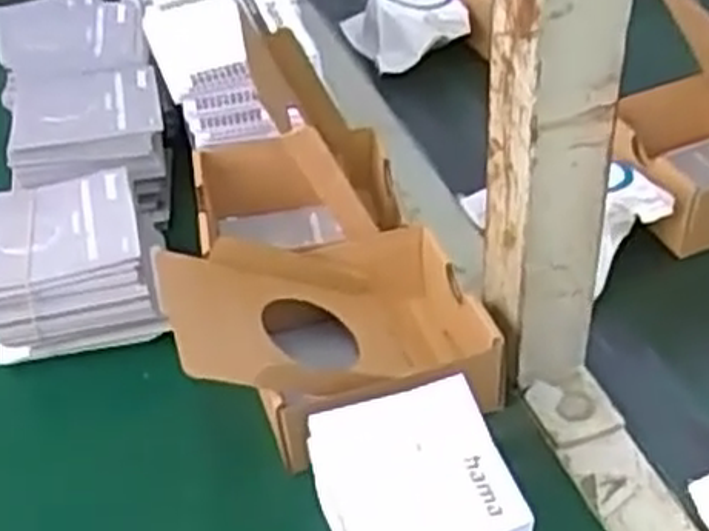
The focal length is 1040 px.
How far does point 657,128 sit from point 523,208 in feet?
0.815

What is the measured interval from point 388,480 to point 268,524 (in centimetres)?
10.1

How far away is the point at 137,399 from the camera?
1.787ft

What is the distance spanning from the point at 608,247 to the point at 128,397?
276 mm

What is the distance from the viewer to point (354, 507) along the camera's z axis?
42.6 cm

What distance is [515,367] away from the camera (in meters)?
0.516

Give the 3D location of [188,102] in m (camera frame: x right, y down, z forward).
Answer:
(-0.093, -0.090, 0.594)

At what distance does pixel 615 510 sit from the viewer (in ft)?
1.529

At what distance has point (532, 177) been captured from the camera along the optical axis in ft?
1.450

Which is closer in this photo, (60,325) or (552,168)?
(552,168)

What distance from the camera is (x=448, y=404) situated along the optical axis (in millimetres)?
437

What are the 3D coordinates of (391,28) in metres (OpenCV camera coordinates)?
(0.027, -0.172, 0.777)

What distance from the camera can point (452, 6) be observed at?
776 mm

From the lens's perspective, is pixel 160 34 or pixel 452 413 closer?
pixel 452 413

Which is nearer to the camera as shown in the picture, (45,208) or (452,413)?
(452,413)

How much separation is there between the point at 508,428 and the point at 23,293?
0.250 m

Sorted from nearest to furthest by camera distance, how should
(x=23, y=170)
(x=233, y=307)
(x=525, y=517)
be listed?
(x=525, y=517)
(x=233, y=307)
(x=23, y=170)

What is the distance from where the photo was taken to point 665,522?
0.461 meters

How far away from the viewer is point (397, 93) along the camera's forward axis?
2.560ft

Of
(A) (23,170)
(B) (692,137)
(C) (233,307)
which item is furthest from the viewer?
(B) (692,137)

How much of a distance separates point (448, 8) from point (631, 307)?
11.15 inches

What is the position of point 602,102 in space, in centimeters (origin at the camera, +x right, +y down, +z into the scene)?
(10.1, -6.6, 43.0)

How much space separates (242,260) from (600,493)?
20.7cm
